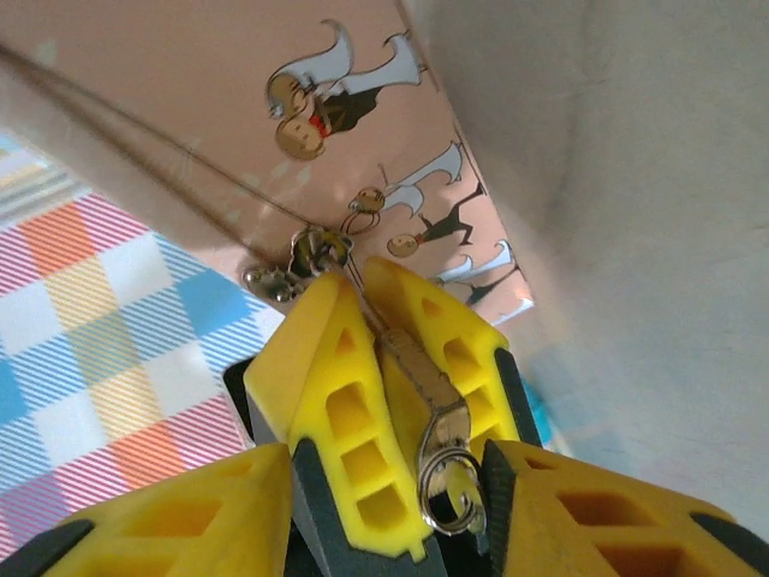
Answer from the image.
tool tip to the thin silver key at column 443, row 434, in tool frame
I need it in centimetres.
Right by 1.2 centimeters, up by 0.4 centimeters, forward by 0.5 centimeters.
